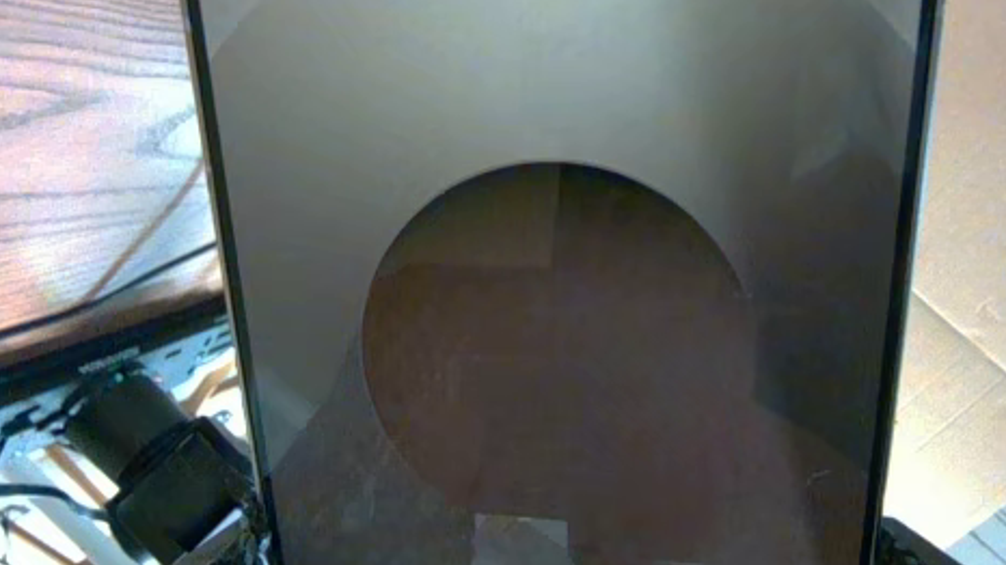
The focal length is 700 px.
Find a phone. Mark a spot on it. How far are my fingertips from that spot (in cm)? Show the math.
Where the fingertips would meet: pixel (580, 555), depth ≈ 9.5 cm
Phone: pixel (566, 121), depth ≈ 7.8 cm
Ahead = object depth - fingertip depth = 7.8 - 9.5 = -1.7 cm
Right of the fingertips ≈ -0.1 cm
Down from the fingertips ≈ -5.4 cm
Straight-line distance = √(ahead² + right² + down²) = √((-1.7)² + (-0.1)² + (-5.4)²) = 5.7 cm
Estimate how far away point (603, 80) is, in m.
0.08
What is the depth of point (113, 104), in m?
0.35
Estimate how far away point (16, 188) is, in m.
0.34
